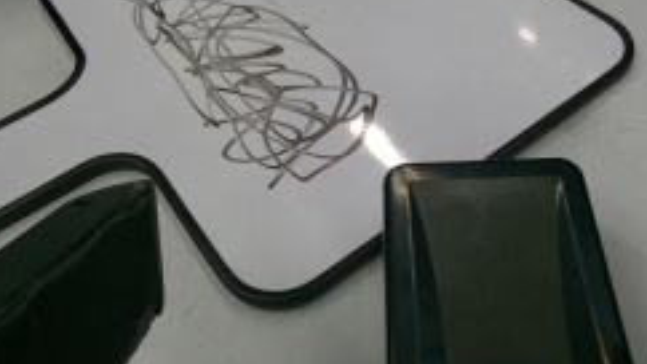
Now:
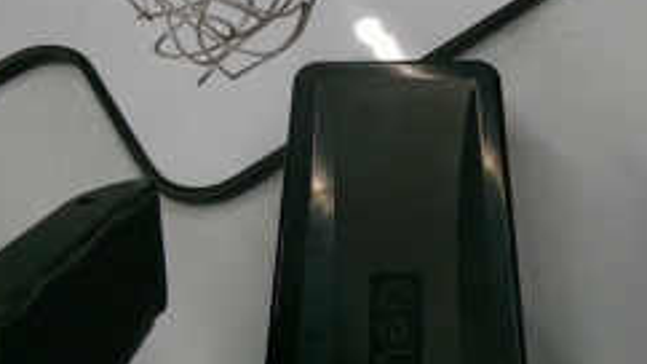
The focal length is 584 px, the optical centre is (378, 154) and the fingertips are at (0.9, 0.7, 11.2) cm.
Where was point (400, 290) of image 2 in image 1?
out of view
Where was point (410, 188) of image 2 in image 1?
[512, 284]
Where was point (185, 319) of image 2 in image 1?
out of view
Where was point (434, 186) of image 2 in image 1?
[536, 281]
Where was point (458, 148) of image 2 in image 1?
[554, 243]
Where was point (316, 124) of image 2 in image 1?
[410, 224]
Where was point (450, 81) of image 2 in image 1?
[536, 178]
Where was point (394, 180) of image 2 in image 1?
[495, 277]
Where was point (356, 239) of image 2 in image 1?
[466, 337]
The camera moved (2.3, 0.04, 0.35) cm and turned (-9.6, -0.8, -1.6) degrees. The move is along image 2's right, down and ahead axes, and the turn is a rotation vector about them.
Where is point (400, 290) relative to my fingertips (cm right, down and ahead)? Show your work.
Same point in image 1: out of view, so can't triangulate
Depth ≈ 11.2 cm
Right of the camera = (x − centre x) × depth ÷ focal length = (400 − 378) × 11.2 ÷ 584 = 0.4 cm
Down from the camera = (y − centre y) × depth ÷ focal length = (290 − 154) × 11.2 ÷ 584 = 2.6 cm
From the fingertips = (right, down, depth) − fingertips = (0.4, 2.6, 11.2) − (0.9, 0.7, 11.2) = (-0.5, 1.9, 0.0) cm
Between the fingers? no
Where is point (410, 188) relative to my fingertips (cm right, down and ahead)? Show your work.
Same point in image 1: (512, 284)
Lens distortion: small
With the camera's turn undone = (512, 284) rotated by (9.6, 0.8, 1.6) degrees = (515, 188)
Shift in x = 515 − 410 = 105 px
Pixels from centre = 515 − 378 = 137 px
Depth = (focal length × move right − pixels from centre × move ahead) ÷ shift = (584 × 2.3 − 137 × 0.35) ÷ 105 = (1343.2 − 47.95) ÷ 105 = 1295.25 ÷ 105 = 12.3 cm
Right of the camera = (x − centre x) × depth ÷ focal length = (410 − 378) × 12.3 ÷ 584 = 0.7 cm
Down from the camera = (y − centre y) × depth ÷ focal length = (188 − 154) × 12.3 ÷ 584 = 0.7 cm
From the fingertips = (right, down, depth) − fingertips = (0.7, 0.7, 12.3) − (0.9, 0.7, 11.2) = (-0.2, 0.0, 1.1) cm
Between the fingers? maybe
